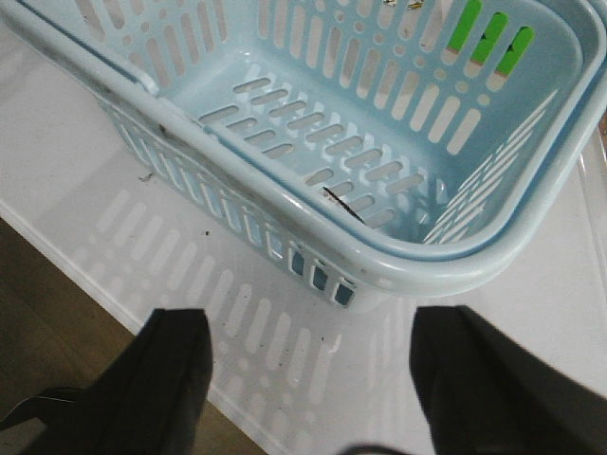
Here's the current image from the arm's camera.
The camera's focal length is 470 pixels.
Given 40 mm, is point (513, 374) nearer the camera than that? True or false? -> False
Give the depth of point (505, 161) relative to the camera. -> 276 mm
Find out if point (411, 425) is farther than 800 mm from the camera
True or false? -> False
How do point (339, 69) and point (136, 34) compare, which is closer to the camera? -> Point (136, 34)
